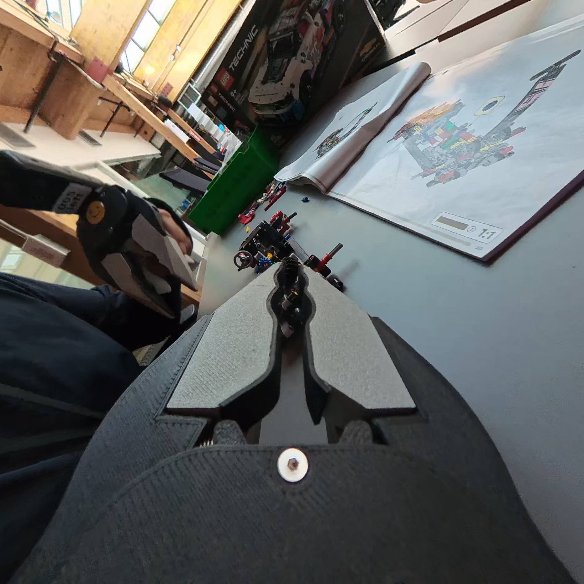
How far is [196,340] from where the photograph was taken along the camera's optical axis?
0.276 feet

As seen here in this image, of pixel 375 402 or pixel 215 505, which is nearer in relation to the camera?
pixel 215 505

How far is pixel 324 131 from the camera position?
0.550 meters

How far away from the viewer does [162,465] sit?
0.050 meters

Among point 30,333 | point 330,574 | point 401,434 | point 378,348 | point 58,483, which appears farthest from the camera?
point 30,333

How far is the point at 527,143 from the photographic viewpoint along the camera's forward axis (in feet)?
0.527

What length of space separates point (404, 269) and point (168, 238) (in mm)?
225

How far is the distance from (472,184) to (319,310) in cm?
16.0

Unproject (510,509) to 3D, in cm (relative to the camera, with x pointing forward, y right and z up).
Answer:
(4.8, 4.1, -4.1)

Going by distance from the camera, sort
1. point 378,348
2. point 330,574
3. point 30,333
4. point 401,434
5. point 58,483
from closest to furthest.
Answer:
point 330,574 → point 401,434 → point 378,348 → point 58,483 → point 30,333

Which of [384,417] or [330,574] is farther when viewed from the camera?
[384,417]

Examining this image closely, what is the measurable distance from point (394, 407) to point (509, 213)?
0.480 feet

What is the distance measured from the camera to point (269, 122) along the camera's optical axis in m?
0.776

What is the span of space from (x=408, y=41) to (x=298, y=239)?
475mm

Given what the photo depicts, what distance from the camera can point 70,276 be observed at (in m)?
3.440

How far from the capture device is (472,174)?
0.588 feet

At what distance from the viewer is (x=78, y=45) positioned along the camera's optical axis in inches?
153.23

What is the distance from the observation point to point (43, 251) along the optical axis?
3.007 feet

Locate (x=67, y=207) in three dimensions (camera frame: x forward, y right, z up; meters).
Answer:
(0.262, -0.233, 0.088)

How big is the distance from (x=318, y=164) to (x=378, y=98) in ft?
0.458

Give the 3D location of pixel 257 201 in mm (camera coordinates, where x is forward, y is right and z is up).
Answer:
(616, -84, 221)

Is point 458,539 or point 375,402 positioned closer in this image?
point 458,539

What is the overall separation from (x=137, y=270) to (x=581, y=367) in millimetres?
331
